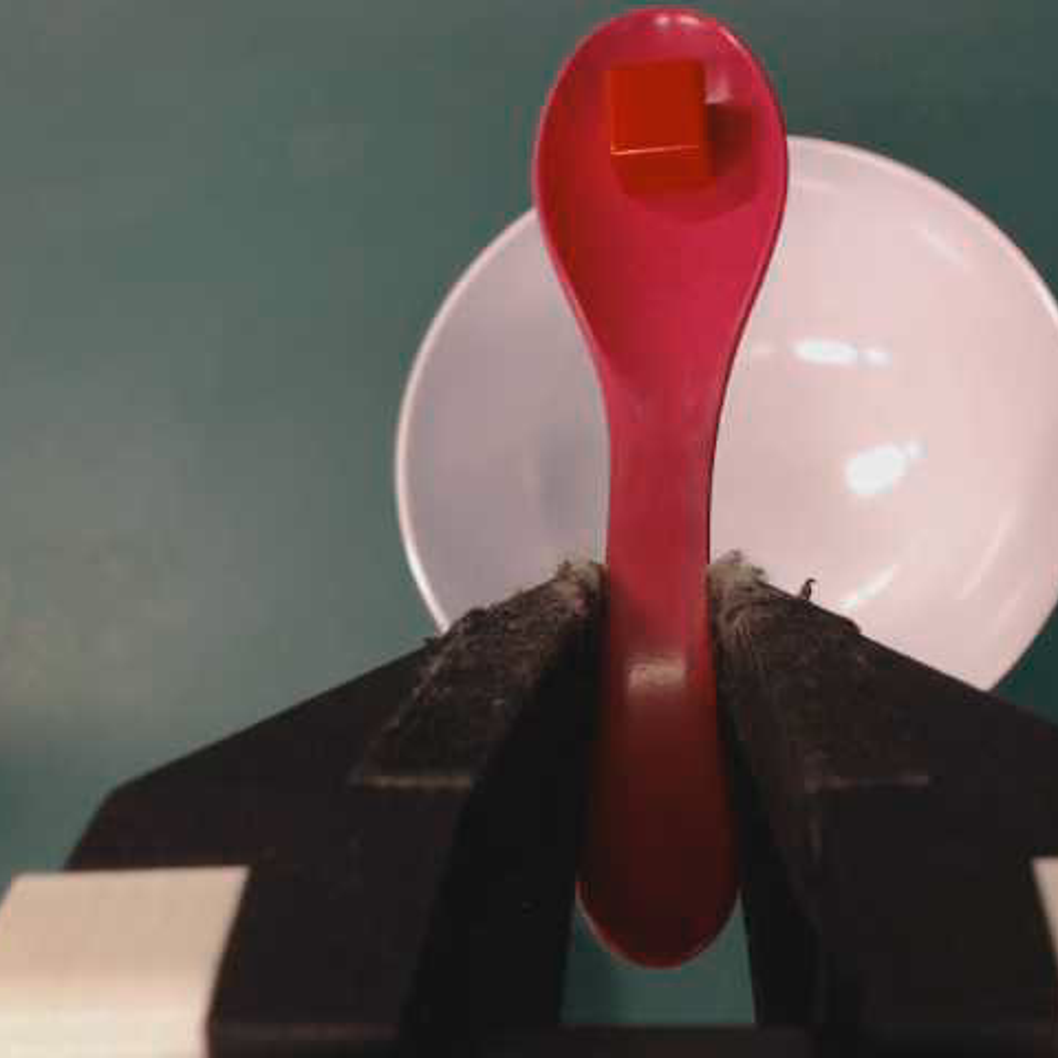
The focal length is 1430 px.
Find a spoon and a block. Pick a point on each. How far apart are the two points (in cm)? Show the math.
Spoon: pixel (660, 252), depth ~ 16.9 cm
Block: pixel (660, 142), depth ~ 16.7 cm
Gap in the image plane ~ 1.2 cm
Depth gap = 16.9 - 16.7 = 0.2 cm
Distance = sqrt(gap in the image plane**2 + depth gap**2) = sqrt(1.2**2 + 0.2**2) = 1.2 cm
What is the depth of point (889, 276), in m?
0.357
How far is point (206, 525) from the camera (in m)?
0.400
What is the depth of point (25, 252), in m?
0.434
